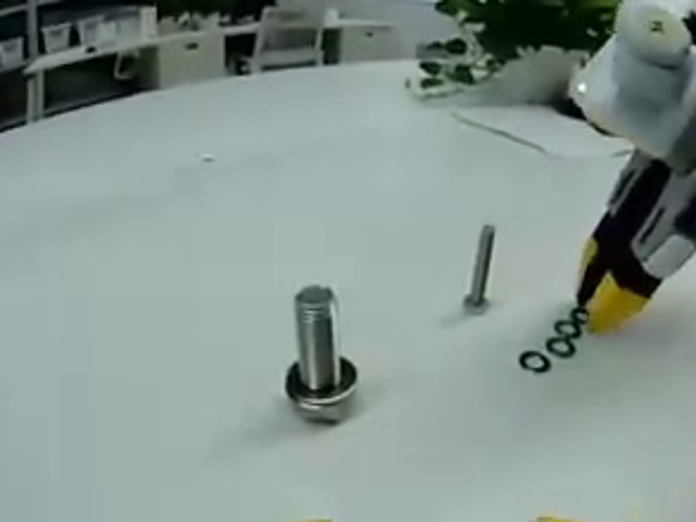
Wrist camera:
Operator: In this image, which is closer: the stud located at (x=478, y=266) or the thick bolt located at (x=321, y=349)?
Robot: The thick bolt.
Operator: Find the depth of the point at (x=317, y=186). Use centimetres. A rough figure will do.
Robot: ~52 centimetres.
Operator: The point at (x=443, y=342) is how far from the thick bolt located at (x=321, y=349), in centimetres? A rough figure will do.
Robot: ~10 centimetres.
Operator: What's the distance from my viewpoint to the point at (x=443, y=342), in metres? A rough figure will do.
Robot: ~0.30 metres.
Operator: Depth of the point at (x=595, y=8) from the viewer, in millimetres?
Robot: ~796 millimetres.
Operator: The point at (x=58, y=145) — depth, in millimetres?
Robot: ~719 millimetres.
